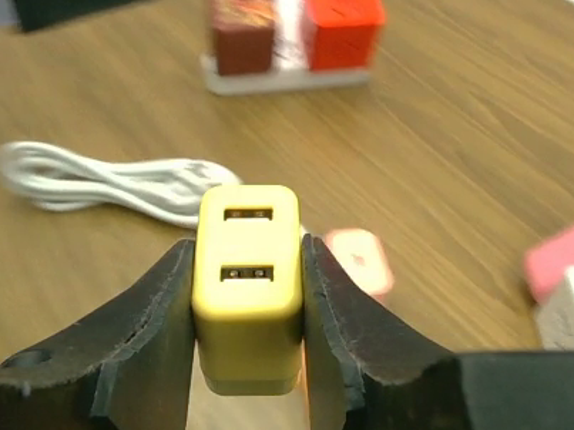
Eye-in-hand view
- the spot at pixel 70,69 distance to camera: 53.9 cm
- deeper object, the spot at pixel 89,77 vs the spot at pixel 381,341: The spot at pixel 89,77
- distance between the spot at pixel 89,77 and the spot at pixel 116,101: 5.0 cm
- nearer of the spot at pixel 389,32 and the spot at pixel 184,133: The spot at pixel 184,133
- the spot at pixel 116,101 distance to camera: 50.8 cm
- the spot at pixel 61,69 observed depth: 53.9 cm
